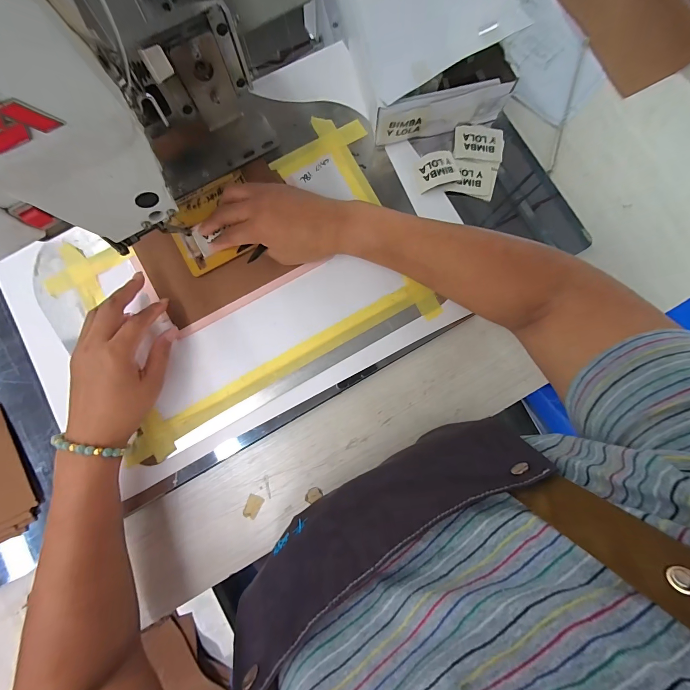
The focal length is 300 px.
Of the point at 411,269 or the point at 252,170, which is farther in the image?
the point at 252,170

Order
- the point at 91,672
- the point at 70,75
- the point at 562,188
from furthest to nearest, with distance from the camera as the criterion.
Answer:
the point at 562,188 > the point at 91,672 > the point at 70,75

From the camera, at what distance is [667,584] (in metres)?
0.135

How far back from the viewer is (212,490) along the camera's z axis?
34.7 cm

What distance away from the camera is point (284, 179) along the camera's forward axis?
36.8cm

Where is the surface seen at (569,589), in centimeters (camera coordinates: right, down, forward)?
(11.4, 12.4, 15.5)

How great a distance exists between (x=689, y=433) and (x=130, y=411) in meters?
0.407

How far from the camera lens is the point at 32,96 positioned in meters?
0.154

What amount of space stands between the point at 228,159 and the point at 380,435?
14.42 inches

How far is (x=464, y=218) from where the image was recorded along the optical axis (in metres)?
0.362

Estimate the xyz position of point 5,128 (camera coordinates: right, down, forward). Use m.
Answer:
(-0.176, -0.112, 0.158)

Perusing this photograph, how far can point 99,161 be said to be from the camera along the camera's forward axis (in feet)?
0.663

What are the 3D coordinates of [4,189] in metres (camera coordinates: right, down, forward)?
(-0.212, -0.097, 0.190)

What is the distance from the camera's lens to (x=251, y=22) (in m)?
0.397

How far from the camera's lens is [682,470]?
0.506 feet

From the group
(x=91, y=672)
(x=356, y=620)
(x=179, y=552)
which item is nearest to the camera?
(x=356, y=620)

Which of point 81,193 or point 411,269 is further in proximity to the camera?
point 411,269

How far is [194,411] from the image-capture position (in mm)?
335

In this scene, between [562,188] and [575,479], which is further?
[562,188]

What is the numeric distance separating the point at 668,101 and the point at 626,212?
18.4 cm

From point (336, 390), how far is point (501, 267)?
0.205 metres

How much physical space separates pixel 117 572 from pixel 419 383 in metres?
0.354

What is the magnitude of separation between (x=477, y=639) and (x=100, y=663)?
32.1 centimetres
